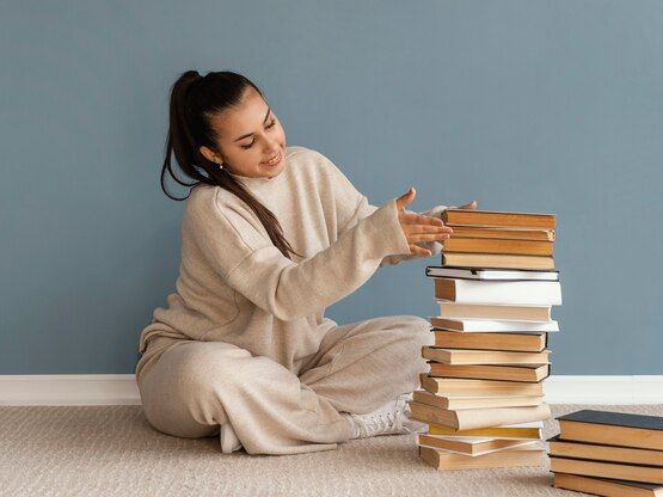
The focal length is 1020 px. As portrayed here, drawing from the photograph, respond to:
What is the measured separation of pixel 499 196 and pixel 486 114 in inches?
8.1

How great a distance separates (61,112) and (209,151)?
23.2 inches

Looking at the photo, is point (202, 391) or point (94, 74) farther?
point (94, 74)

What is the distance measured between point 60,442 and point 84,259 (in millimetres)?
597

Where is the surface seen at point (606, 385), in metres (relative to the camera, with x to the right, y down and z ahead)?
(0.68, 0.34, 2.55)

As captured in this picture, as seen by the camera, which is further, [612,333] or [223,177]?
[612,333]

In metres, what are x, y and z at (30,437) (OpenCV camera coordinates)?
(-0.62, 0.39, 2.10)

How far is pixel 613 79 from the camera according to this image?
2.52 meters

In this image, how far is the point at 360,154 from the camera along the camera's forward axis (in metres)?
2.52

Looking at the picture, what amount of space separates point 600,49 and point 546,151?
28 cm

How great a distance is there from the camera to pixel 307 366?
2253 mm

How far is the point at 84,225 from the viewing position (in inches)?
98.9

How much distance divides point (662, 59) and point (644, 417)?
3.72 feet

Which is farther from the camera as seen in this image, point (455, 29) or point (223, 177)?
point (455, 29)

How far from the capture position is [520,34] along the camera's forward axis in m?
2.51

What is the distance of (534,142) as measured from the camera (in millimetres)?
2524

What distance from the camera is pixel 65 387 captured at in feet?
8.29

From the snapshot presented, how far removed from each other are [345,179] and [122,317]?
0.68 m

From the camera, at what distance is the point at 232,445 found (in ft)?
6.41

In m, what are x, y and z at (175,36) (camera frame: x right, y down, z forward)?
(-0.38, -0.52, 2.49)

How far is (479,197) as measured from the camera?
2.52 meters
